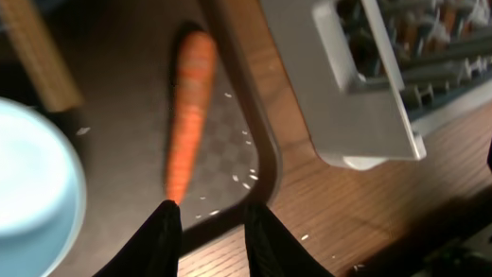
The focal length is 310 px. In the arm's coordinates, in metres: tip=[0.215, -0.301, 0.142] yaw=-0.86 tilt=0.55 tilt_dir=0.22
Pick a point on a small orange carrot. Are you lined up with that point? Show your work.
Small orange carrot: at (198, 49)
Going straight down, the gripper lands at: (155, 155)
Error right in the picture ≈ 0.027 m
Error up in the picture ≈ 0.077 m
Picture right, in the arm's axes = (cos(yaw), sin(yaw)) = (cos(-0.86), sin(-0.86)) = (0.652, -0.758)
Picture up, in the arm's axes = (-sin(yaw), cos(yaw)) = (0.758, 0.652)
Move = error right * picture right + error up * picture up = 0.027 * (0.652, -0.758) + 0.077 * (0.758, 0.652) = (0.076, 0.030) m
Goal = tip + move = (0.215, -0.301) + (0.076, 0.030) = (0.291, -0.271) m
Length of the move = sqrt(0.076^2 + 0.030^2) = 0.082 m
Lined up (within 0.02 m)? 0.082 >= 0.02, so no
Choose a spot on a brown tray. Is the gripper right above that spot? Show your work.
Brown tray: at (124, 21)
Going straight down, the gripper lands at: (155, 155)
Error right in the picture ≈ -0.024 m
Error up in the picture ≈ 0.101 m
Picture right, in the arm's axes = (cos(yaw), sin(yaw)) = (cos(-0.86), sin(-0.86)) = (0.652, -0.758)
Picture up, in the arm's axes = (-sin(yaw), cos(yaw)) = (0.758, 0.652)
Move = error right * picture right + error up * picture up = -0.024 * (0.652, -0.758) + 0.101 * (0.758, 0.652) = (0.061, 0.084) m
Goal = tip + move = (0.215, -0.301) + (0.061, 0.084) = (0.276, -0.217) m
Length of the move = sqrt(0.061^2 + 0.084^2) = 0.104 m
Lined up (within 0.02 m)? 0.104 >= 0.02, so no
